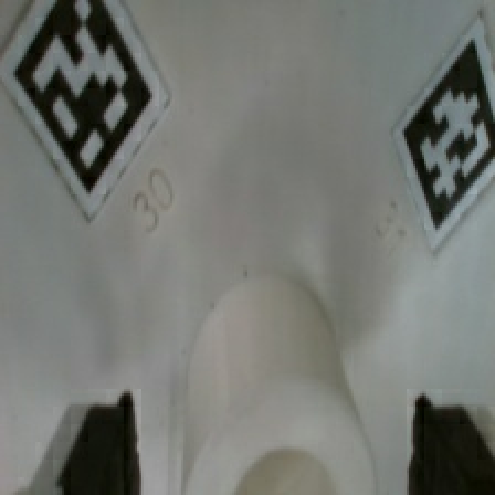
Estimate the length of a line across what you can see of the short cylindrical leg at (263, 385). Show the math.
True size ≈ 3.7 cm
Endpoints: (188, 385), (345, 385)
Size in pixels = 345 - 188 = 157 px
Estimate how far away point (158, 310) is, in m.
0.090
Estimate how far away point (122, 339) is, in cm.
9.1
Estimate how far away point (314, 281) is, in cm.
9.4
